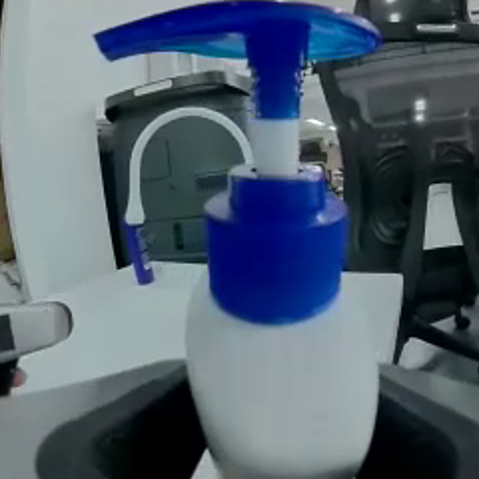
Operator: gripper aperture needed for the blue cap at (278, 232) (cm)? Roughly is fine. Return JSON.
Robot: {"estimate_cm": 3}
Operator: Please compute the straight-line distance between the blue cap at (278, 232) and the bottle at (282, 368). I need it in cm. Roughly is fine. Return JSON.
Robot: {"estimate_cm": 3}
